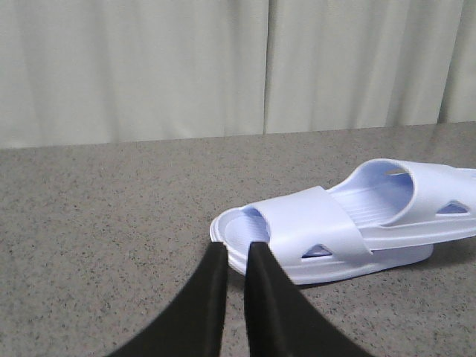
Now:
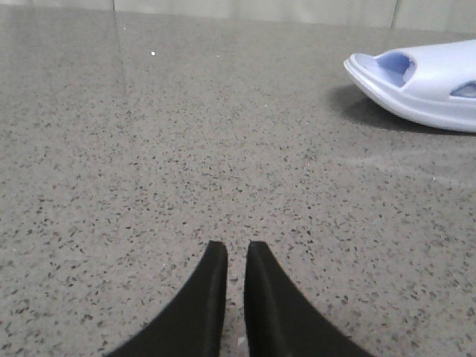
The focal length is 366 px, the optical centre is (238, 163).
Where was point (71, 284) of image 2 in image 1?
out of view
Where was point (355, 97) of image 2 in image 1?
hidden
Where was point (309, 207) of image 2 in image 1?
out of view
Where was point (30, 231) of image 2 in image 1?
out of view
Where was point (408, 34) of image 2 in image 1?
[278, 141]
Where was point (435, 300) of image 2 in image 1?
out of view
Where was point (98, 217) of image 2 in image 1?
out of view
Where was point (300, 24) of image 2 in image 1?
[180, 140]
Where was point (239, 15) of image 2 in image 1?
[119, 138]
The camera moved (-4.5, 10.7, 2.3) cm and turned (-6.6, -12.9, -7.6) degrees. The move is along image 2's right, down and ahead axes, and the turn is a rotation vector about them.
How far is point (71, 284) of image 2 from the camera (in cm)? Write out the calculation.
In image 1: out of view, so can't triangulate
Estimated depth ≈ 15.8 cm
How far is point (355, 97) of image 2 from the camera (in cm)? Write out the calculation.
In image 1: hidden, so can't triangulate
Estimated depth ≈ 34.5 cm
